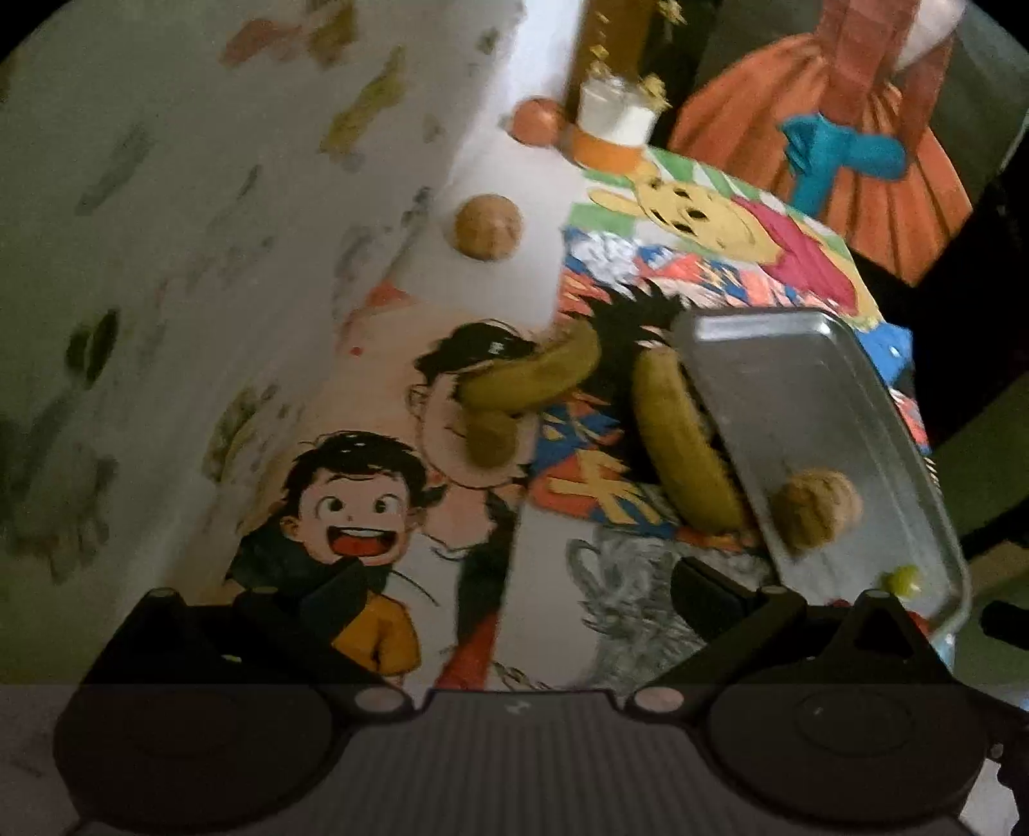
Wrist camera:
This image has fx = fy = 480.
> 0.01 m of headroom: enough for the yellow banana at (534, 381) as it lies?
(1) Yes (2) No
(2)
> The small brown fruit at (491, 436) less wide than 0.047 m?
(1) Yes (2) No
(1)
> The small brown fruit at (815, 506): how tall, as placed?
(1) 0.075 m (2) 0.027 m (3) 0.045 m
(3)
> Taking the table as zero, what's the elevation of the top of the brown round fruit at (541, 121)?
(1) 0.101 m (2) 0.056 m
(2)
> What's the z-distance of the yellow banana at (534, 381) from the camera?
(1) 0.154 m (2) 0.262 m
(2)
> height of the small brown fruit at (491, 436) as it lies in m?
0.022 m.
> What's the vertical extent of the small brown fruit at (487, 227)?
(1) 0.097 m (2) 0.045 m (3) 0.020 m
(2)
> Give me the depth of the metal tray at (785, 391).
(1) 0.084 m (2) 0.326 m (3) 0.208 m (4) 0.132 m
(2)
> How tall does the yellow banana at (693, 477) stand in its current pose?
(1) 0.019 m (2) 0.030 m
(2)
